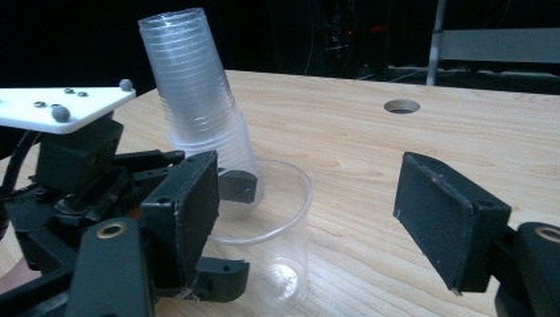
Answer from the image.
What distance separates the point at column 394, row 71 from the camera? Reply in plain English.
The camera sees the point at column 394, row 71 at a depth of 79.4 in.
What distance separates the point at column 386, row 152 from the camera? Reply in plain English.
The camera sees the point at column 386, row 152 at a depth of 13.3 in.
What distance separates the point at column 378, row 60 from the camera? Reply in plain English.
The camera sees the point at column 378, row 60 at a depth of 68.8 in.
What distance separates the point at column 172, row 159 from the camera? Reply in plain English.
The camera sees the point at column 172, row 159 at a depth of 8.4 in.
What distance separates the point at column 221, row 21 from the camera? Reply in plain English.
The camera sees the point at column 221, row 21 at a depth of 58.2 in.
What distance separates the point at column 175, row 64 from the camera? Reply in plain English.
The camera sees the point at column 175, row 64 at a depth of 8.5 in.
